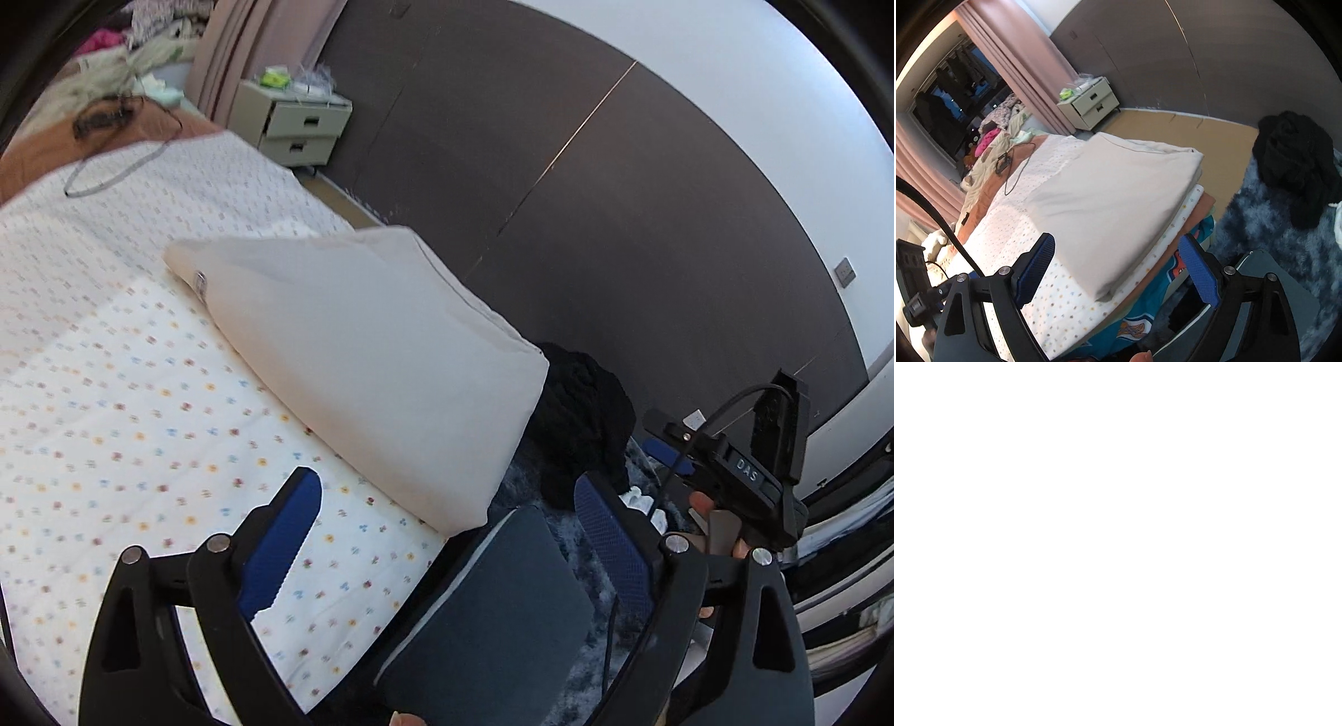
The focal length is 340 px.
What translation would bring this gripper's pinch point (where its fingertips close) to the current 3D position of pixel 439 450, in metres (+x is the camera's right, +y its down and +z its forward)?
(-0.003, 0.023, 0.143)

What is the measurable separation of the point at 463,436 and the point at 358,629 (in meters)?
0.192

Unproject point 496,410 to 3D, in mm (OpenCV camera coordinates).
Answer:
(54, 32, 340)

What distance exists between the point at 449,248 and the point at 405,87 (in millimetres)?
715

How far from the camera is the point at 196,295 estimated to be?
11.64 inches

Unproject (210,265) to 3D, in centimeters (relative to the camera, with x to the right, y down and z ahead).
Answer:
(-23.2, -11.2, 27.0)

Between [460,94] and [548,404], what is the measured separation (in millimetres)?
1120

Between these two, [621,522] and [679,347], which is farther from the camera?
[679,347]

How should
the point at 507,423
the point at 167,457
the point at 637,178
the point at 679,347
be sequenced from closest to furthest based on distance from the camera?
1. the point at 167,457
2. the point at 507,423
3. the point at 637,178
4. the point at 679,347

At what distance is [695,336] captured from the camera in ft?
3.088

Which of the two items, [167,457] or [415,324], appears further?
[415,324]

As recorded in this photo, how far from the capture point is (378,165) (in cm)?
121.2

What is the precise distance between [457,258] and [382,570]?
1182 mm

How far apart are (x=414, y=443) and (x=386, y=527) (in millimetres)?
83

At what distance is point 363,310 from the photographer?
319 millimetres

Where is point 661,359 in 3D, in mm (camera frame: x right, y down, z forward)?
(776, -67, 1038)

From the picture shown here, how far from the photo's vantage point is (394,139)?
112.7cm

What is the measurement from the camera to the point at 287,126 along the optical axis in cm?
95.3

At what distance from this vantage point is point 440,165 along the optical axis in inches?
43.33

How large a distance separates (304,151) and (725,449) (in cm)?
159.6

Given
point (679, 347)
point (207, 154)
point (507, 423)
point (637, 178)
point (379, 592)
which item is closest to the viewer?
point (379, 592)

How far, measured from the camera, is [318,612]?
0.206 metres

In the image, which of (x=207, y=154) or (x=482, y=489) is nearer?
(x=482, y=489)

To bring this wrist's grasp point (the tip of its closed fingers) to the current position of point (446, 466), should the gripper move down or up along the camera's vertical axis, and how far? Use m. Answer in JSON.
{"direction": "down", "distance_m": 0.036}

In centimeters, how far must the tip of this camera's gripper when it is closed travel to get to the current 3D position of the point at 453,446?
15.5

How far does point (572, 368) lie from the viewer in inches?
41.16

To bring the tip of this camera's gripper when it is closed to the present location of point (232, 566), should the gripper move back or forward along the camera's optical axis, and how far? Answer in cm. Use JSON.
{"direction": "back", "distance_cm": 6.9}
